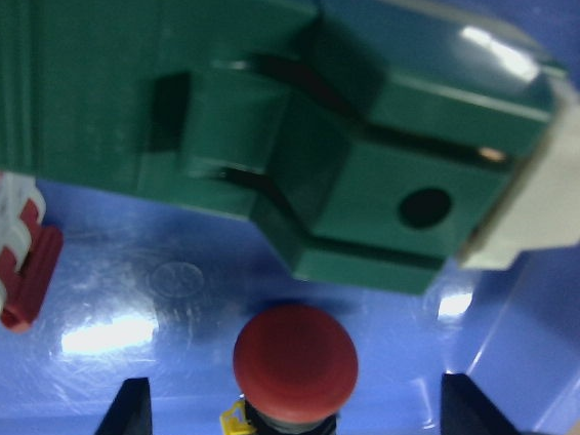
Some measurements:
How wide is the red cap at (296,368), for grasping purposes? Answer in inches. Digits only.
1.5
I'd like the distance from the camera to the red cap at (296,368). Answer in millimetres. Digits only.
140
